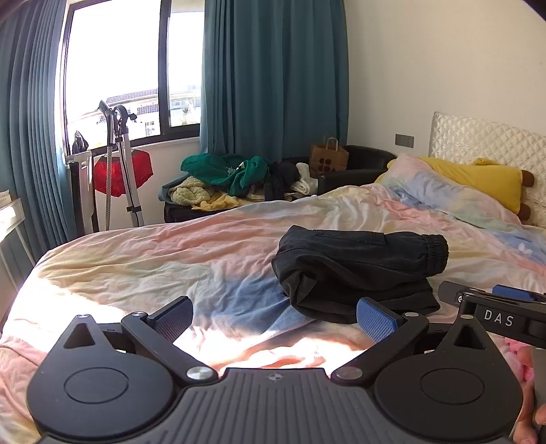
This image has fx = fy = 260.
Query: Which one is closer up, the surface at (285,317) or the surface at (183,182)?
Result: The surface at (285,317)
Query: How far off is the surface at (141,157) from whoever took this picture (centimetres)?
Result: Approximately 129 cm
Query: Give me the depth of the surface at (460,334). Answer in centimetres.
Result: Approximately 7 cm
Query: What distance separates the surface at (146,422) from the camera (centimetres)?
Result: Approximately 4 cm
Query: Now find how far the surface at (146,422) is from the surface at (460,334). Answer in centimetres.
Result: Approximately 10 cm
